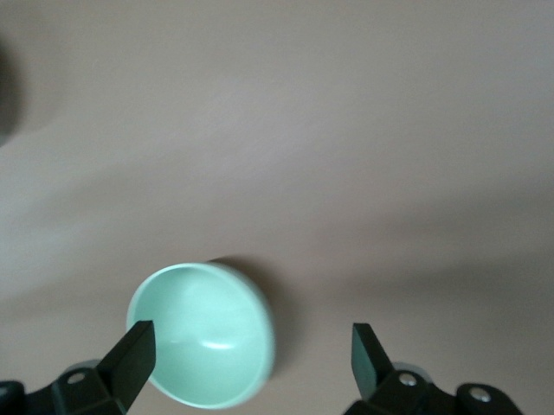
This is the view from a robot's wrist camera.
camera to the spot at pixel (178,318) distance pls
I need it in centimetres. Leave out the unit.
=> 33.6
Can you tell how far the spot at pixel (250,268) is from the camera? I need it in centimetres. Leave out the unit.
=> 33.0
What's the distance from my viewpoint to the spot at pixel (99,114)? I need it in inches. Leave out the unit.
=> 13.7
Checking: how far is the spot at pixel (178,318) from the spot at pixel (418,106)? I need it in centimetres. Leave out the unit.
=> 29.9
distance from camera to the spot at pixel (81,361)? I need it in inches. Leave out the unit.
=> 15.5
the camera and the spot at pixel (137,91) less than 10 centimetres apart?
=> Nope.
